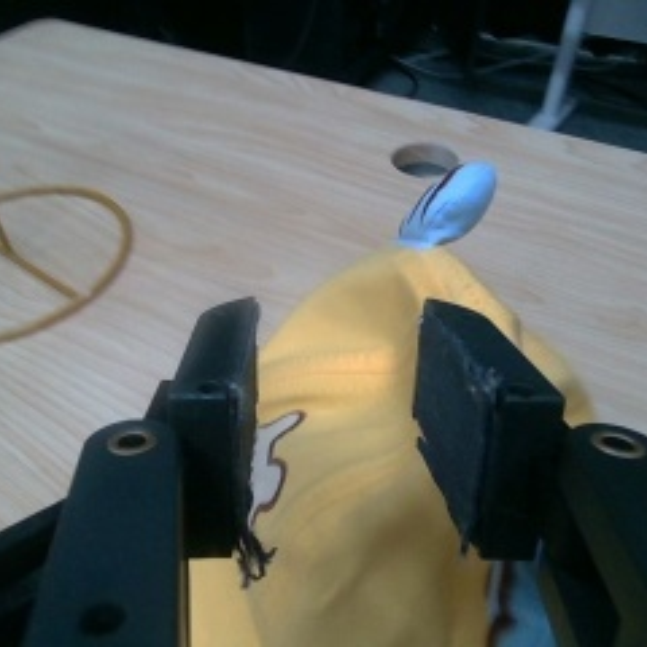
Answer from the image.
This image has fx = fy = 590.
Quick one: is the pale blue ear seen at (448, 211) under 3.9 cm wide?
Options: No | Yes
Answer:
Yes
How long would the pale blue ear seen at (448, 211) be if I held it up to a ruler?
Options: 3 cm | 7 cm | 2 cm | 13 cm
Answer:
3 cm
